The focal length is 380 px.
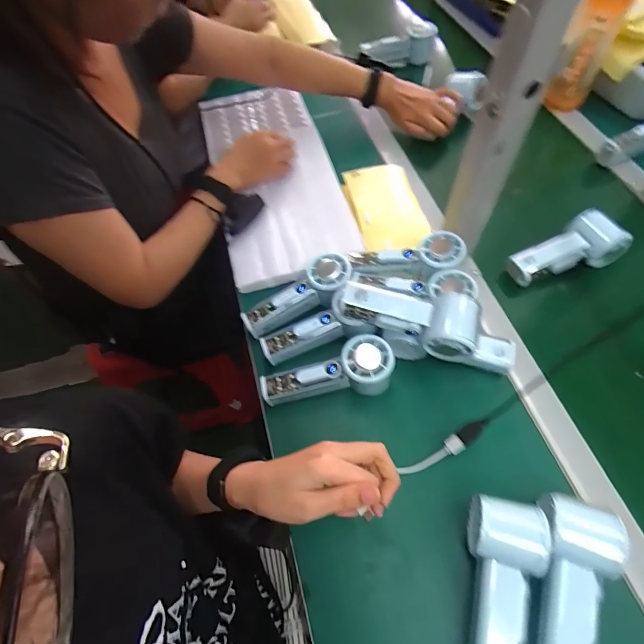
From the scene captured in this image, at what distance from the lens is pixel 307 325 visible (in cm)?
45.8

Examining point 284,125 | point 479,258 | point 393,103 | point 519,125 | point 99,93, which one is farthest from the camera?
point 479,258

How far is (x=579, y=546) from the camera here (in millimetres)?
327

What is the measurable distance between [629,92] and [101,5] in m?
0.816

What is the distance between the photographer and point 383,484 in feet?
1.020

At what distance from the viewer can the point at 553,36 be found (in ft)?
1.029

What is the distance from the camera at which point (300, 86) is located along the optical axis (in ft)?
2.401

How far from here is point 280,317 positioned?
0.493 meters

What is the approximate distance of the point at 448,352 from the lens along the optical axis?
413 millimetres

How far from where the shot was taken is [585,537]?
330mm

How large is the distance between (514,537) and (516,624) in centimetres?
7.0

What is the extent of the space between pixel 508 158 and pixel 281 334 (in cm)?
31.8

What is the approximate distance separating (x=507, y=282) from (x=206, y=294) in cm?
48.0

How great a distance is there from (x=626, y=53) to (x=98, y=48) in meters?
0.839

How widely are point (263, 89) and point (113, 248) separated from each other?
1.596 feet

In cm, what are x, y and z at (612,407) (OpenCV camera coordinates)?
(54.9, 16.2, 71.5)

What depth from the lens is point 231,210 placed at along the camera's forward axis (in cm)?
57.8

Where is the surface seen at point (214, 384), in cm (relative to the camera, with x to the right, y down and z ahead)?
(-29.7, 17.3, 104.2)

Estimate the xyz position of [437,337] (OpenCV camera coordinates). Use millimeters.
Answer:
(121, 16, 394)

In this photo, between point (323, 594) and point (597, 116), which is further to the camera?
point (597, 116)

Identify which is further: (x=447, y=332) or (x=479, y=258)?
(x=479, y=258)

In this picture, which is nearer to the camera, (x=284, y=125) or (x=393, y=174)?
(x=393, y=174)

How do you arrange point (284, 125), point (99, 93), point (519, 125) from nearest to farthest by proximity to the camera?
point (519, 125), point (99, 93), point (284, 125)
